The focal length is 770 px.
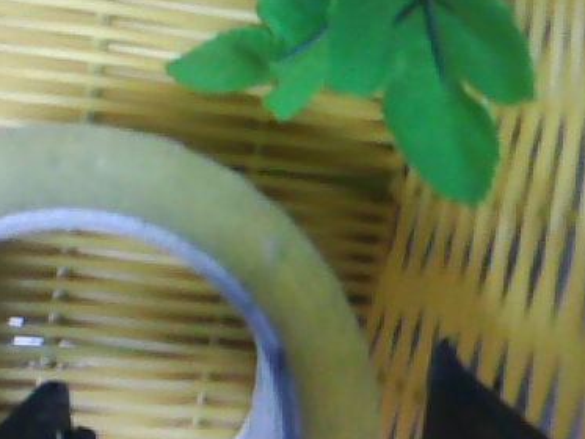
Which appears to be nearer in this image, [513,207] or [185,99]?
[513,207]

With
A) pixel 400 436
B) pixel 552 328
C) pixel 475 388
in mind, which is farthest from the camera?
pixel 400 436

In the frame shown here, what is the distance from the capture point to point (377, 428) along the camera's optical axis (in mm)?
142

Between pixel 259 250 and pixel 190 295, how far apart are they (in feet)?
0.187

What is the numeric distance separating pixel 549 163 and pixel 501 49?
0.024 m

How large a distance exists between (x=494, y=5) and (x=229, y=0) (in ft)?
0.205

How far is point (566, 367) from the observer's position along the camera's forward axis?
141 mm

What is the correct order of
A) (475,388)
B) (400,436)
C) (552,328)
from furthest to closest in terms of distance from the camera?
(400,436) → (552,328) → (475,388)

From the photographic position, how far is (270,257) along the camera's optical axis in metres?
0.135

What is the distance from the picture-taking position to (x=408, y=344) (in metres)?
0.176

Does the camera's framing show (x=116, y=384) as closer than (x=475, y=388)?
No

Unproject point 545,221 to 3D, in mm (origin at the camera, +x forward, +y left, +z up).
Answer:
(148, -47, 0)

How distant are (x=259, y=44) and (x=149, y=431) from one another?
9.8cm

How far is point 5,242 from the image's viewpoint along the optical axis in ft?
0.582

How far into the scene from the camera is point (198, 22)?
0.184m

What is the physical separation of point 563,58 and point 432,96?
0.083ft

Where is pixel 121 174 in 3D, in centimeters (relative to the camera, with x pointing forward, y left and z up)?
(13.0, 2.9, 0.8)

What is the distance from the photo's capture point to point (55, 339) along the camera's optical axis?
183 mm

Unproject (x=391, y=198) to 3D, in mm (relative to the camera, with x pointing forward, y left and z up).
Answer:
(193, -24, 5)

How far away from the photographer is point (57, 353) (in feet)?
0.601

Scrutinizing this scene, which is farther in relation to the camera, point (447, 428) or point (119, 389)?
point (119, 389)

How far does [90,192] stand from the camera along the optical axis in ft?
0.424
